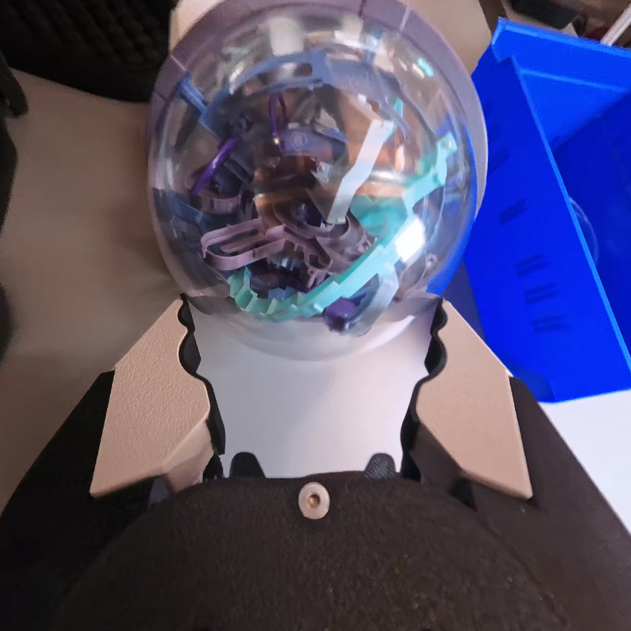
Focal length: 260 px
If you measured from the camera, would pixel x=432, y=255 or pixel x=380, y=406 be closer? Pixel x=432, y=255.
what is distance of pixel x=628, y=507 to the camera 250 mm.
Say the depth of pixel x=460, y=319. 108 mm.
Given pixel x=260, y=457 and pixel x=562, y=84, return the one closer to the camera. Pixel x=260, y=457.
